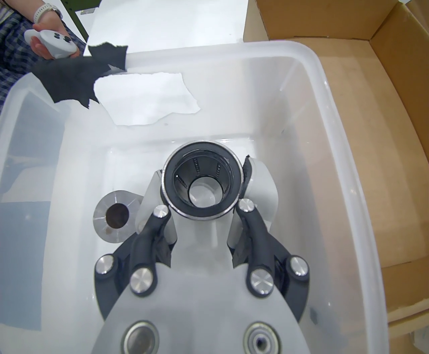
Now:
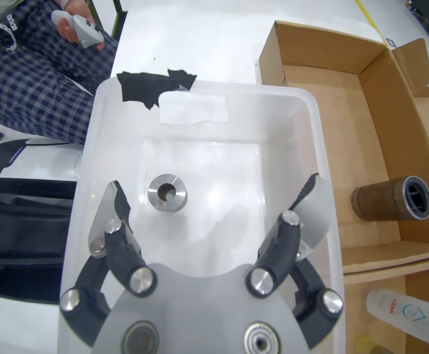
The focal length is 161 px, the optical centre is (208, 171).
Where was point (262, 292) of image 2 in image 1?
on the gripper
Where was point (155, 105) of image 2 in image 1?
[91, 101]
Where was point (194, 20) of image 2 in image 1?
[166, 9]
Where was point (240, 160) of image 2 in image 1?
hidden
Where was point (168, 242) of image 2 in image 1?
hidden
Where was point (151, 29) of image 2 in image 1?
[119, 26]
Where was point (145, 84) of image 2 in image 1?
[65, 74]
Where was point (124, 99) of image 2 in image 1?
[54, 100]
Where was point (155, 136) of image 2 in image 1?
[120, 143]
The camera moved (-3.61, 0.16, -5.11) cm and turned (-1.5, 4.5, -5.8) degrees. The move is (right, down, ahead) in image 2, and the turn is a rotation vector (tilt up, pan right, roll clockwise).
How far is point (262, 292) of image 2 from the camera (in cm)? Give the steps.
Match in image 1: it moves with the camera, so can't triangulate
Depth by eye ~ 5.2 cm
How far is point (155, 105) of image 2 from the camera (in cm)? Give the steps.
Match in image 1: (91, 101)
Lens distortion: small
Corrected for the turn = (91, 101) rotated by (1.5, -4.5, 5.8) degrees = (77, 78)
Parallax in x = 77 - 155 = -78 px
Pixels from centre = 77 - 208 = -131 px
Depth = (focal length * move right - pixels from centre * move ahead) / parallax = (161 * (-3.61) - (-131) * (-5.11)) / (-78) = (-581.21 - 669.41) / (-78) = -1250.62 / (-78) = 16.0 cm
